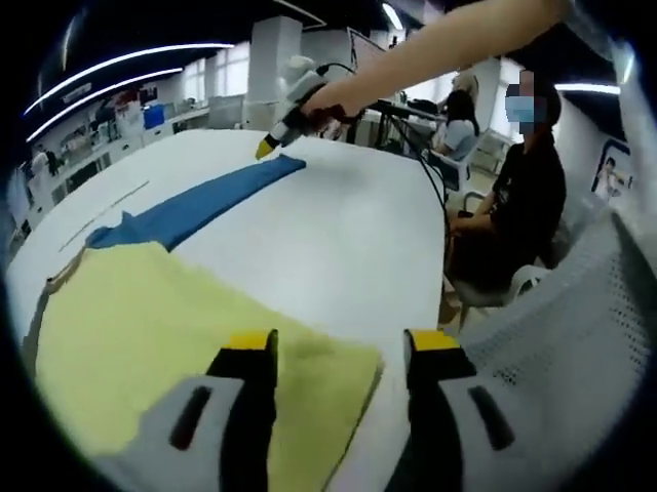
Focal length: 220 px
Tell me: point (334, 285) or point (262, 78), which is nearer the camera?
That would be point (334, 285).

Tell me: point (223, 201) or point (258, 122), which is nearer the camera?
That would be point (223, 201).

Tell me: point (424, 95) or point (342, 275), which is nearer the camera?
That would be point (342, 275).

